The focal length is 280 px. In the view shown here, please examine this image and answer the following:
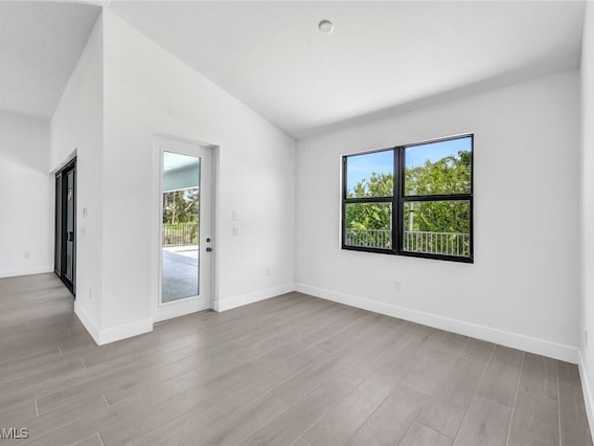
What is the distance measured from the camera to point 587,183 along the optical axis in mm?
2040

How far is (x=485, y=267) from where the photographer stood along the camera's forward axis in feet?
9.87

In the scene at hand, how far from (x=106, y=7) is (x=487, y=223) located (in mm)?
4451

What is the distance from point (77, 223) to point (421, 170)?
445 cm

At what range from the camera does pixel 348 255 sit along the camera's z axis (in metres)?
4.23

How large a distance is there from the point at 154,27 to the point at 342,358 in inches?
150

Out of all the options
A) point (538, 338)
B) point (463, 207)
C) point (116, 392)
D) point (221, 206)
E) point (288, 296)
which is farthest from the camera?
point (288, 296)

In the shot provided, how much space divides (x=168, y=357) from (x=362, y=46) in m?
3.39

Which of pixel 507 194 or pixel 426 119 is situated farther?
pixel 426 119

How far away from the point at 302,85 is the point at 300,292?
3.19m

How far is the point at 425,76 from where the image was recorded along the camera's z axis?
292 centimetres

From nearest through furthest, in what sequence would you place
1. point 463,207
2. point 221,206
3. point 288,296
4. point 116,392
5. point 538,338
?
point 116,392, point 538,338, point 463,207, point 221,206, point 288,296

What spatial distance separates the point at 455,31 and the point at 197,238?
3.50 metres

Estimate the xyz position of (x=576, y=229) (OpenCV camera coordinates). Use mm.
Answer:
(2466, 61, 2548)

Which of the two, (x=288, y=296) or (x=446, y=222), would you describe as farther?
(x=288, y=296)

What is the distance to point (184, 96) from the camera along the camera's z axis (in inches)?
135

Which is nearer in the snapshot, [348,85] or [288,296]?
[348,85]

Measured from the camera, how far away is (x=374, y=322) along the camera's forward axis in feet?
11.4

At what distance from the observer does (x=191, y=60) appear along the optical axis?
10.9 feet

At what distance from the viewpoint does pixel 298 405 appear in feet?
6.34

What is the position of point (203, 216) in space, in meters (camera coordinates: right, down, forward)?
(-1.28, -0.09, 3.83)

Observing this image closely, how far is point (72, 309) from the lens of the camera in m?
3.78

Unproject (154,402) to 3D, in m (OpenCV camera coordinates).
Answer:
(-0.99, 1.24, 1.92)
